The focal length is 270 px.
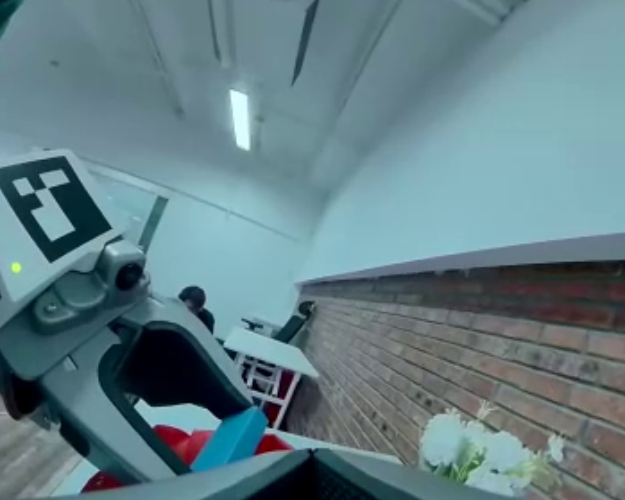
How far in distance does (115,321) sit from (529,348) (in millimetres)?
782

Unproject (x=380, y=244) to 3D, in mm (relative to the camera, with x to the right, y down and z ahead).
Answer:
(365, -36, 1458)

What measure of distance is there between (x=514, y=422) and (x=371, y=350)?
0.859 meters

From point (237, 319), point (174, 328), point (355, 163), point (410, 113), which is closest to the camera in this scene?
point (174, 328)

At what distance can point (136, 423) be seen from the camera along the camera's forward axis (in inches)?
3.87

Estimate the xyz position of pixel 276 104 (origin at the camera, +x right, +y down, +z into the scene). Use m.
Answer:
(-0.403, -1.672, 3.075)

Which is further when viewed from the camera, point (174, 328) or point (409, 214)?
point (409, 214)

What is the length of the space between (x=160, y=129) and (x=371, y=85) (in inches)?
134.89

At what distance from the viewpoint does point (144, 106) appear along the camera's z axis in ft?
13.176

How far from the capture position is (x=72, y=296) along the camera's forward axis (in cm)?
10.9

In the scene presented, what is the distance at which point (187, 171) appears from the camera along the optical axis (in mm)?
4151

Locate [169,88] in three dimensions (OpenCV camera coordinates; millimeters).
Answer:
(-1906, -2279, 3397)

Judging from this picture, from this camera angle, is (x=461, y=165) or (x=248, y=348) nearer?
(x=461, y=165)

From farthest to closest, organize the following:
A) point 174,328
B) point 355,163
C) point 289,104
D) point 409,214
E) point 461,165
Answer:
point 355,163
point 289,104
point 409,214
point 461,165
point 174,328

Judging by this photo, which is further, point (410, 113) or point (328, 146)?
point (328, 146)

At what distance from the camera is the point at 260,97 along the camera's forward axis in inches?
119.68

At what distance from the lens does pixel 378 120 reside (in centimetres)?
271.5

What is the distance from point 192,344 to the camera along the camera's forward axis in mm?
165

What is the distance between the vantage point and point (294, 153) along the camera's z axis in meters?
3.885

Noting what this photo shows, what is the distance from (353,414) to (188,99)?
13.701 feet

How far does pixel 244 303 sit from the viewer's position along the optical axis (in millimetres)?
3881

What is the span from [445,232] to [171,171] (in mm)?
4318

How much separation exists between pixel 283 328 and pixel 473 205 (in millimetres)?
2296
